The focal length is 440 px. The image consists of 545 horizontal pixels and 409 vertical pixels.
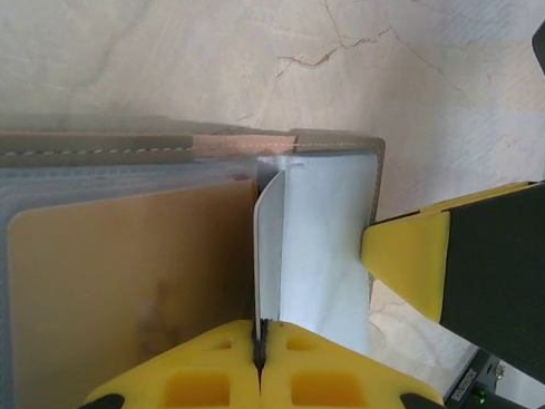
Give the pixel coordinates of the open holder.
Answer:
(75,153)

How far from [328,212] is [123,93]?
3.30 inches

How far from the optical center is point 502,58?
11.45 inches

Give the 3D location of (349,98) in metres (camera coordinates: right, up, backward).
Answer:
(0.027, 0.037, -0.152)

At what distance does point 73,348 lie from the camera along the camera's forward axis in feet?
0.283

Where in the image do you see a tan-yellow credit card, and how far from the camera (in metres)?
(130, 292), 0.094 metres

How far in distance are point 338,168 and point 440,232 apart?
38 millimetres

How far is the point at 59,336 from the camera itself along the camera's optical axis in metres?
0.084

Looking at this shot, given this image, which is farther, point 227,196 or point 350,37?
point 350,37

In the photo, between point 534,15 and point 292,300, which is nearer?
point 292,300

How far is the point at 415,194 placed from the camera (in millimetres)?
216

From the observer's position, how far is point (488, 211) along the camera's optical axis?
0.131 metres

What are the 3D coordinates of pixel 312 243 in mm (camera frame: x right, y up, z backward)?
(13, -13, -145)

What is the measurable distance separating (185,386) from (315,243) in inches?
3.25

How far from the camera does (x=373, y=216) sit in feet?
0.585

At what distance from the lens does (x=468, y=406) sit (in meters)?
0.349

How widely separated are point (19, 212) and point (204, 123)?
0.046m

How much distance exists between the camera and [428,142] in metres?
0.216

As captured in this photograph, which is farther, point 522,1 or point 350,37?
point 522,1
